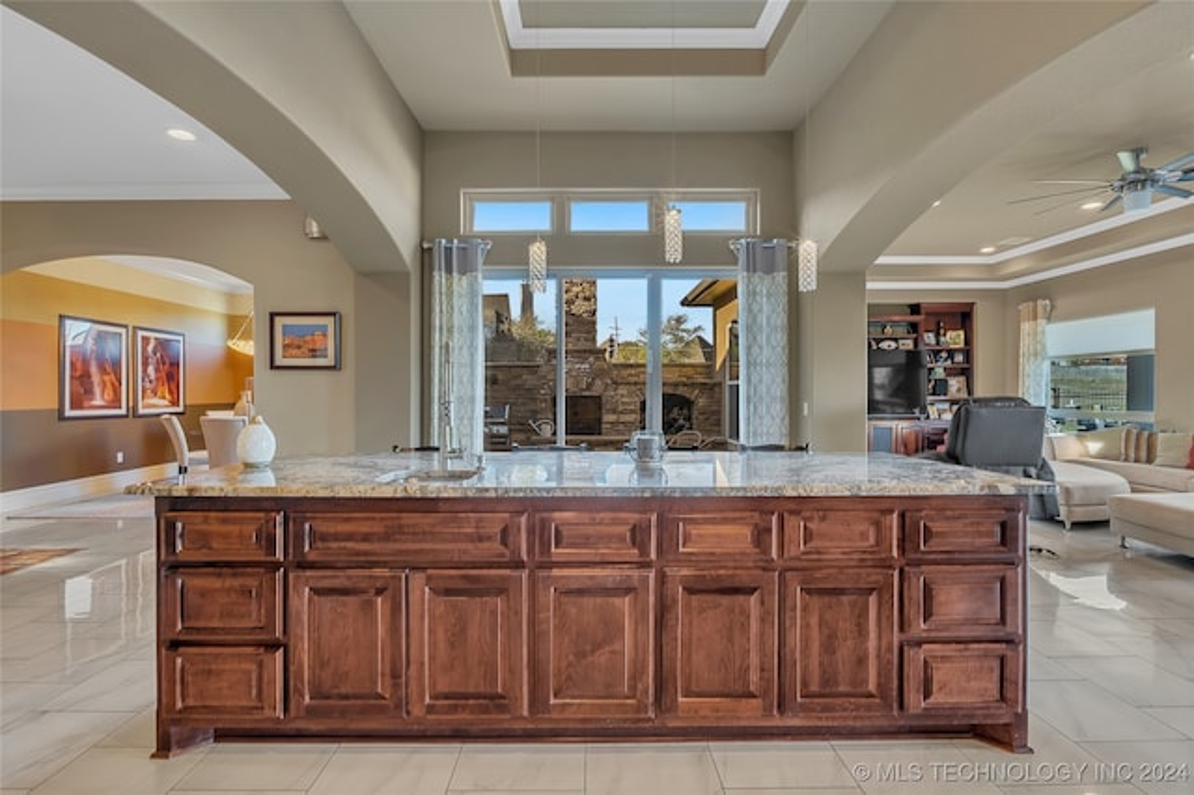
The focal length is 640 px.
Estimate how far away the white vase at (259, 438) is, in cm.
272.7
